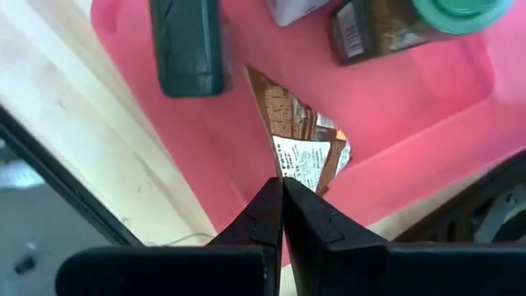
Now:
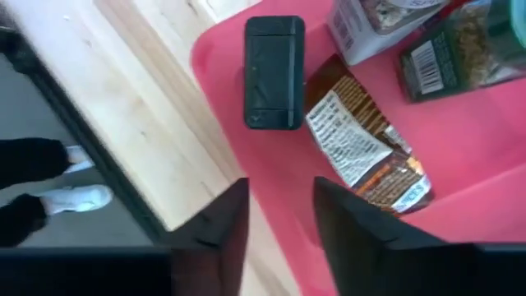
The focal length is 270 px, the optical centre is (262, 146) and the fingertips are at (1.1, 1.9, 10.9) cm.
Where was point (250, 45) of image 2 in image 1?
[155, 3]
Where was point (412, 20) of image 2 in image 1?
out of view
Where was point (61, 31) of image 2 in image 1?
out of view
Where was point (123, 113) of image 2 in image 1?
[32, 81]
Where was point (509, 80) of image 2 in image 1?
[416, 45]
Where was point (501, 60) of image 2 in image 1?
[406, 25]
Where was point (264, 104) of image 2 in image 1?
[180, 69]
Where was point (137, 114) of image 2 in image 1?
[49, 82]
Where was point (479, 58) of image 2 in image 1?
[390, 23]
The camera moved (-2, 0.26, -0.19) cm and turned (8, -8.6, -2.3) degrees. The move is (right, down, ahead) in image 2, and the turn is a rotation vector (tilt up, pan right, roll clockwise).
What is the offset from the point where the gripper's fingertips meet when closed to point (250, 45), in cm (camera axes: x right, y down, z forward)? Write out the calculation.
Same point in image 1: (155, 3)
Lens distortion: small
Corrected for the turn = (155, 3) rotated by (-8, 8.6, 2.3) degrees = (209, 50)
Disparity in x = 209 − 250 = -41 px
Pixels from centre = 209 − 262 = -53 px
Depth = (focal length × move right − pixels from centre × move ahead) ÷ disparity = (270 × (-2) − (-53) × (-0.19)) ÷ (-41) = (-540 − 10.07) ÷ (-41) = -550.07 ÷ (-41) = 13.4 cm
Right of the camera = (x − centre x) × depth ÷ focal length = (250 − 262) × 13.4 ÷ 270 = -0.6 cm
Down from the camera = (y − centre y) × depth ÷ focal length = (45 − 146) × 13.4 ÷ 270 = -5.0 cm
From the fingertips = (right, down, depth) − fingertips = (-0.6, -5.0, 13.4) − (1.1, 1.9, 10.9) = (-1.7, -6.9, 2.5) cm
Between the fingers? no
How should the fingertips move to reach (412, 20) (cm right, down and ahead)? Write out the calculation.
Same point in image 1: out of view, so can't triangulate
Estimated depth ≈ 13.0 cm
Right of the camera = (x − centre x) × depth ÷ focal length = (412 − 262) × 13.0 ÷ 270 = 7.2 cm
Down from the camera = (y − centre y) × depth ÷ focal length = (20 − 146) × 13.0 ÷ 270 = -6.1 cm
From the fingertips = (right, down, depth) − fingertips = (7.2, -6.1, 13.0) − (1.1, 1.9, 10.9) = (6.1, -8.0, 2.1) cm
Between the fingers? no
